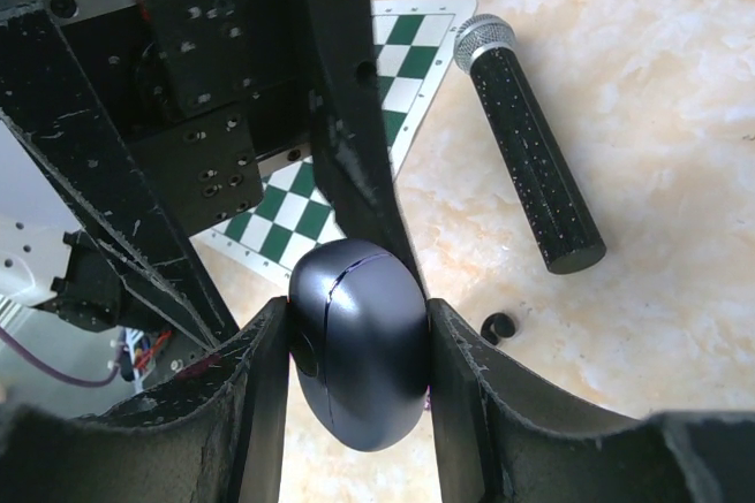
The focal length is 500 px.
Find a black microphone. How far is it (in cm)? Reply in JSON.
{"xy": [558, 215], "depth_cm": 32.5}
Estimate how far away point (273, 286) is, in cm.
50.4
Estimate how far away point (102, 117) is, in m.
0.119
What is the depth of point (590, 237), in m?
0.311
